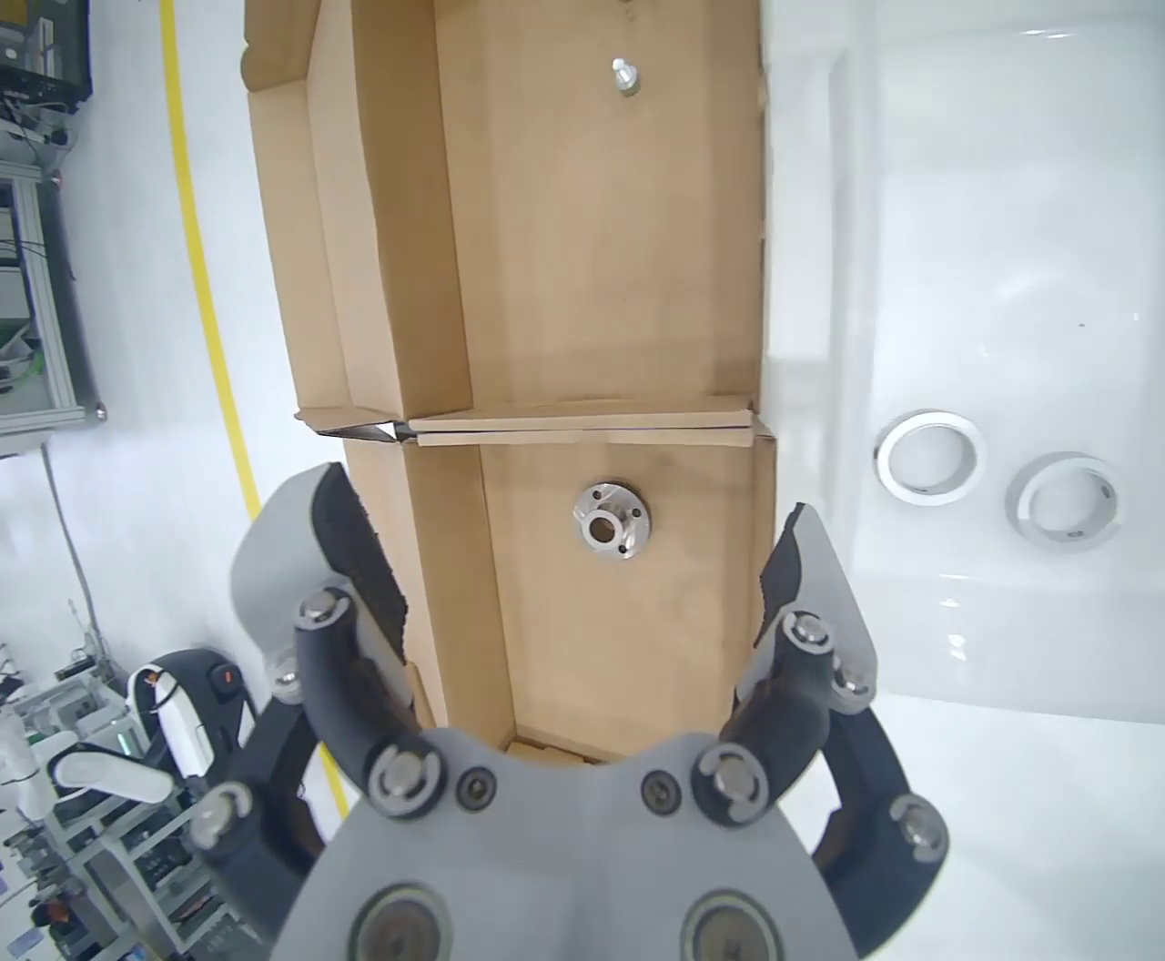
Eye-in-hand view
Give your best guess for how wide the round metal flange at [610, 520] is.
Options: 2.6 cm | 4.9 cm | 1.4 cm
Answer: 4.9 cm
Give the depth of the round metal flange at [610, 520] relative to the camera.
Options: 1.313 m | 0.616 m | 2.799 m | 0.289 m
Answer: 0.289 m
